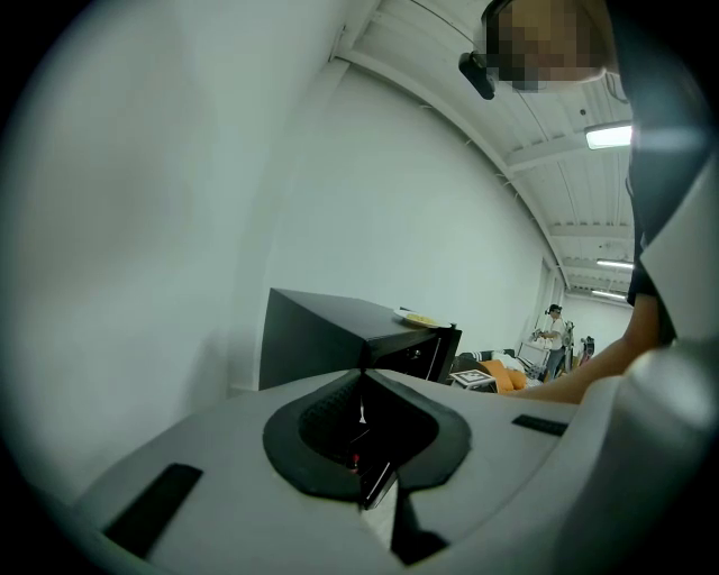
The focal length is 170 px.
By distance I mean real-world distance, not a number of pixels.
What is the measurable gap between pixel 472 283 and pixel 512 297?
1.10m

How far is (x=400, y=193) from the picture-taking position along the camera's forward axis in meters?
1.02

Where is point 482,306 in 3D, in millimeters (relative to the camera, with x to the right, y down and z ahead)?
(1255, 196, 1514)

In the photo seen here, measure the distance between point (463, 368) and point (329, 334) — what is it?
156.7cm

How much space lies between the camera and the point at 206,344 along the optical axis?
2.200 ft

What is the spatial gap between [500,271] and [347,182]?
1860mm

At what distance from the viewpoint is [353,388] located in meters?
0.10

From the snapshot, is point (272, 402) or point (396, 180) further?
point (396, 180)

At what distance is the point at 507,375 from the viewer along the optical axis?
1329mm

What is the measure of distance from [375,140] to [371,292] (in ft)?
3.31

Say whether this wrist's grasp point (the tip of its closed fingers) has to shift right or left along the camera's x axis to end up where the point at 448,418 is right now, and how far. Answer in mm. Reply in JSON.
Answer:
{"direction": "right", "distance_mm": 27}

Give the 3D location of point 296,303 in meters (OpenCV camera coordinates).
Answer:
(-0.124, 0.033, 0.316)

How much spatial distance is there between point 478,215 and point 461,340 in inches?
47.90

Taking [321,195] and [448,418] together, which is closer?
[448,418]

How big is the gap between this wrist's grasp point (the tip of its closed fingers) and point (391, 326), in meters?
0.20

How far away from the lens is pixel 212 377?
2.255 ft

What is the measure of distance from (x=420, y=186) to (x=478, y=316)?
1.34 metres

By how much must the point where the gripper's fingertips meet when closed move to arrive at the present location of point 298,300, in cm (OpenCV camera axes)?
(-13.6, -2.5, 22.9)

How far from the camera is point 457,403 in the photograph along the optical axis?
0.204 ft

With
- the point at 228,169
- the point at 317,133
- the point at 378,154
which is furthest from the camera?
the point at 378,154

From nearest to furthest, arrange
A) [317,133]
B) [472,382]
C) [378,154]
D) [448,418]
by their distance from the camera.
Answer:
[448,418] → [472,382] → [317,133] → [378,154]

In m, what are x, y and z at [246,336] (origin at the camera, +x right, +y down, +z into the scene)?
(-0.577, 0.252, 0.752)

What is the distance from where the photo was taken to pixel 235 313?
72.5cm

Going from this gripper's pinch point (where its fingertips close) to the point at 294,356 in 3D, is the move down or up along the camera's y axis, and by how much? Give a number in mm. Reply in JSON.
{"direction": "down", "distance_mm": 80}

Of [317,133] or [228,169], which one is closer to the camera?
[228,169]

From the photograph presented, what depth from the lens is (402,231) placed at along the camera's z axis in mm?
1058

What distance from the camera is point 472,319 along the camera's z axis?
1.47 meters
